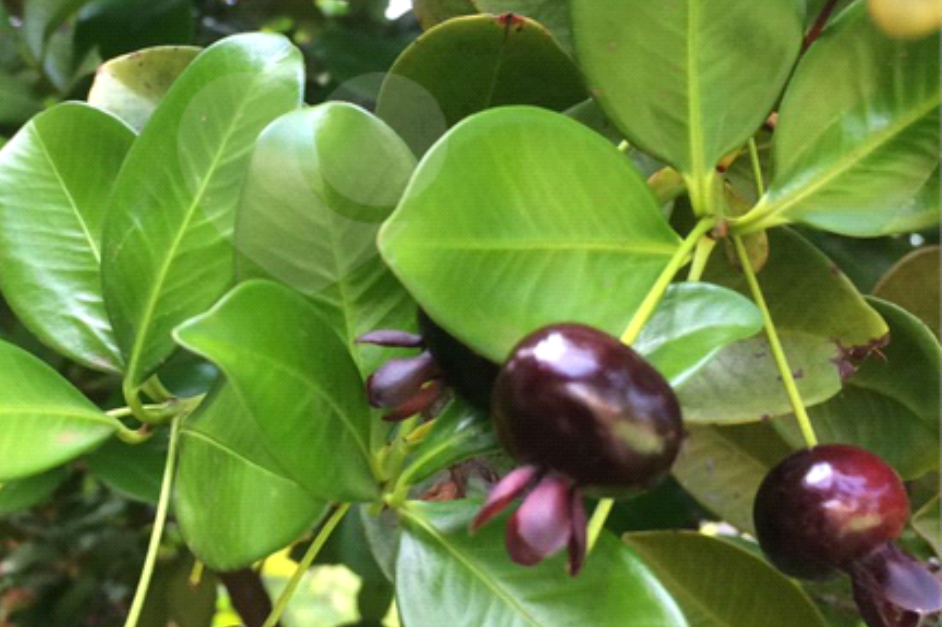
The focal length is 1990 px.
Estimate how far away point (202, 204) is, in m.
0.29
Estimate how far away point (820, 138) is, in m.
0.27
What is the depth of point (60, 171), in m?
0.31
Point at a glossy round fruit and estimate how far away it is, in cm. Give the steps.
Position in the image: (586, 409)
Opposite edges: (503, 365), (674, 459)
Size in pixels = sqrt((674 - 503)^2 + (459 - 365)^2) = 195 px
Physical size: about 2.2 cm
Depth = focal length * physical size / size in pixels = 1990 * 2.2 / 195 = 22.5 cm
